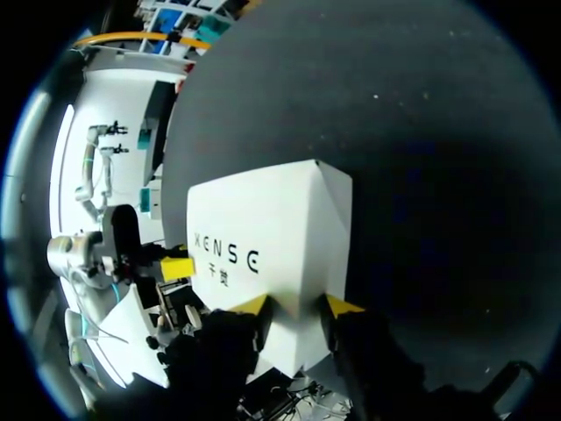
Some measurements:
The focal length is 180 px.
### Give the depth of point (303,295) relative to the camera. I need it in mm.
I'd estimate 95 mm.

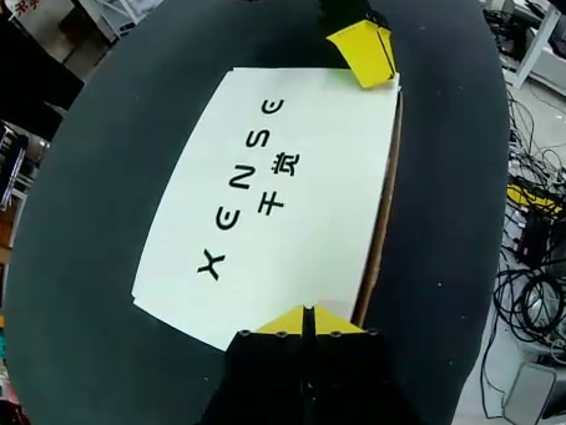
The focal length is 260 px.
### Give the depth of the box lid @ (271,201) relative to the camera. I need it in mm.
I'd estimate 133 mm.

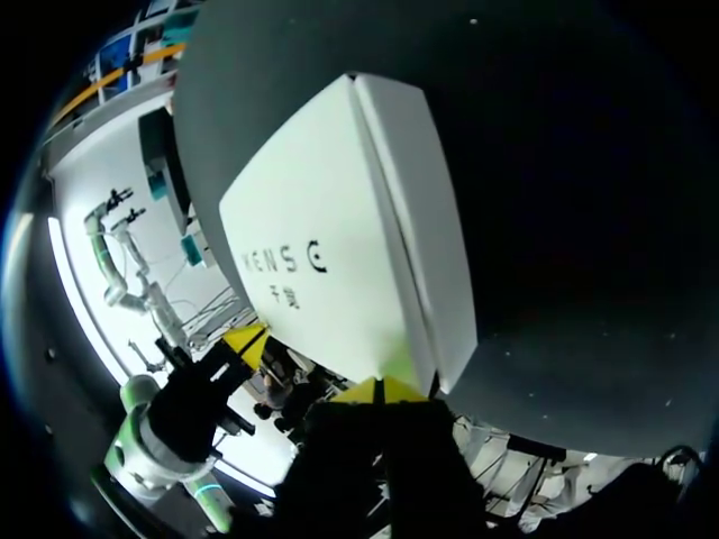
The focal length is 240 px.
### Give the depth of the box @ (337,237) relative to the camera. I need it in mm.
I'd estimate 84 mm.

